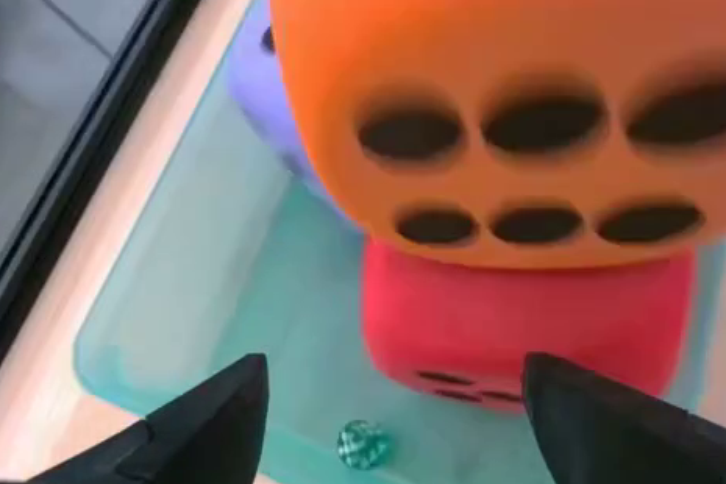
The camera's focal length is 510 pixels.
Q: Sideways distance, fingertips to the orange die at (533, 121)? Give it in inches.
A: 0.6 inches to the right
Q: Forward distance along the gripper's axis, fingertips to the red die at (525, 314)? Give it in inches.
A: 0.4 inches
Q: To get my fingers lined up with the red die at (525, 314), which way and how far do I move sideways? Give it in inches.
A: 1.2 inches to the right
